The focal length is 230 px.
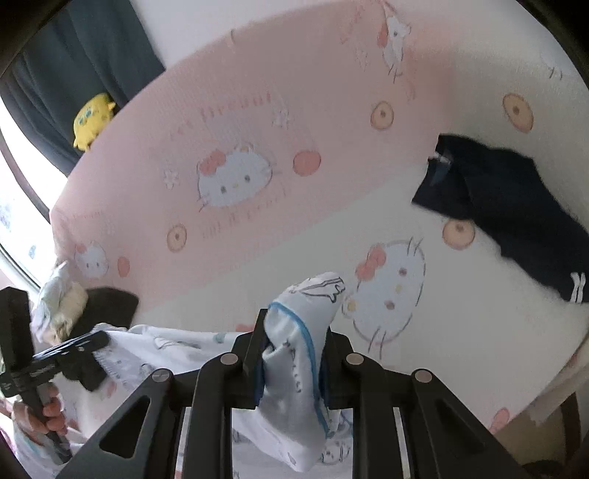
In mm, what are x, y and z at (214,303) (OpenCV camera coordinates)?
(-122, 79, 333)

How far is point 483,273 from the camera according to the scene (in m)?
0.187

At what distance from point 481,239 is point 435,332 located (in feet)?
0.449

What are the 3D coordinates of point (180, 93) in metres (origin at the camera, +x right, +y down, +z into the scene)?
(-0.263, -0.371, 0.384)

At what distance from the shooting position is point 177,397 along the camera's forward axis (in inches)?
2.37

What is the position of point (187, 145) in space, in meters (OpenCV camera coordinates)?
(-0.245, -0.248, 0.445)

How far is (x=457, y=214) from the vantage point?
24.2 cm

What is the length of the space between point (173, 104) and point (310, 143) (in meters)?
0.344

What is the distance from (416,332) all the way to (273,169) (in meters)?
0.432

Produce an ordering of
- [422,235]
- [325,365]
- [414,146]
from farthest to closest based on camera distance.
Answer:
[414,146] > [422,235] > [325,365]

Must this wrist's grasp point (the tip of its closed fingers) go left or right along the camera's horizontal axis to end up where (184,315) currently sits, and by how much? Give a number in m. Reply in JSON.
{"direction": "left", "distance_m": 0.184}

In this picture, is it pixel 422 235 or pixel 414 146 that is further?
pixel 414 146

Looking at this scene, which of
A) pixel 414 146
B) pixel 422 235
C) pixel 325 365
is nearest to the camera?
pixel 325 365

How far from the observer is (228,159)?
1.567 ft

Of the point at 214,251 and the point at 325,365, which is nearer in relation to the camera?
the point at 325,365

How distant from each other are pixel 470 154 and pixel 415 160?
12.5 cm

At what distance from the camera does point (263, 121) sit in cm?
47.1

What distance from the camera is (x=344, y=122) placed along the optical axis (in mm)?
460

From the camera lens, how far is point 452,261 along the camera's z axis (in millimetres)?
216

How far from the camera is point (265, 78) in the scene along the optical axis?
42.7 cm

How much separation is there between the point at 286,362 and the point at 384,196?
1.011 ft

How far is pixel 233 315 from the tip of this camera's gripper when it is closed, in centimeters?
20.0

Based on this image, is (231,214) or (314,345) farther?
(231,214)

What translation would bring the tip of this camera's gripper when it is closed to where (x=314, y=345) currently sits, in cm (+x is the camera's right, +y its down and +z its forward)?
(0.7, -0.1, -4.7)

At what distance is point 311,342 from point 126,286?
1.829 ft

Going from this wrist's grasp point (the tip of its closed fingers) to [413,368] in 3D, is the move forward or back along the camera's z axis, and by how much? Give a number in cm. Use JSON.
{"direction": "forward", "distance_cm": 4.1}

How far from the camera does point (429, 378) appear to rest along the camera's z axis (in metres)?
0.060
